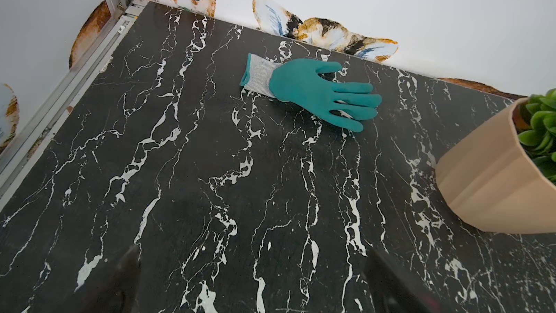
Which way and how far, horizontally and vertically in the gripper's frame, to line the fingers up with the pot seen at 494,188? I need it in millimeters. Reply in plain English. The sideways and vertical offset from the gripper's axis to the pot seen at 494,188 is 263 mm right and 81 mm down.
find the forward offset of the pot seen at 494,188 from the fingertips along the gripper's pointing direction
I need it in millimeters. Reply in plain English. The forward distance from the fingertips along the gripper's pointing direction to the pot seen at 494,188 is 138 mm.
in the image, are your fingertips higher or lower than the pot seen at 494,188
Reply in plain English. In the image, the fingertips appear lower than the pot seen at 494,188.
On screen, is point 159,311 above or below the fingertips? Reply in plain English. Point 159,311 appears below the fingertips in the camera image.
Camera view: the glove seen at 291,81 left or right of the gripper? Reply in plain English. Aligning the TCP with the glove seen at 291,81 requires a shift to the right.
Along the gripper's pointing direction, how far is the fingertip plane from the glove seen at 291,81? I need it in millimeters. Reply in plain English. To be level with the glove seen at 291,81, the gripper must still advance 293 mm.
